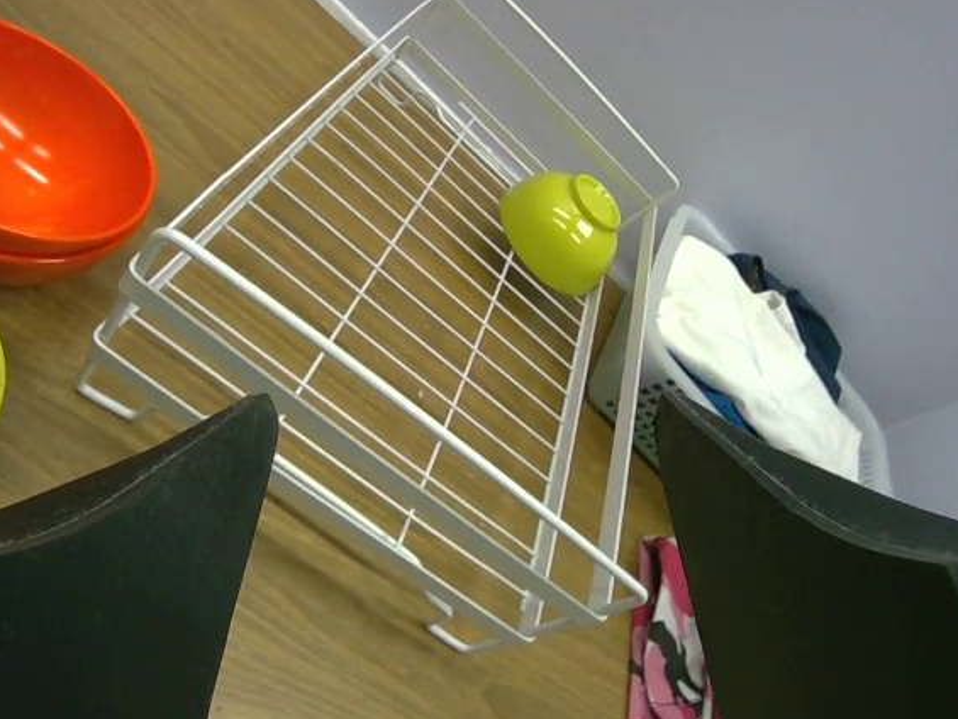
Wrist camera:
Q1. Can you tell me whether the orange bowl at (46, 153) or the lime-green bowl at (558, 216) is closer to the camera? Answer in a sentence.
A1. That's the orange bowl.

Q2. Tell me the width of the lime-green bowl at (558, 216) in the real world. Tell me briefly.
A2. Best guess: 9.9 centimeters.

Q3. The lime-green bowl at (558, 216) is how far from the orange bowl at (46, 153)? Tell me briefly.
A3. Somewhere around 33.4 centimeters.

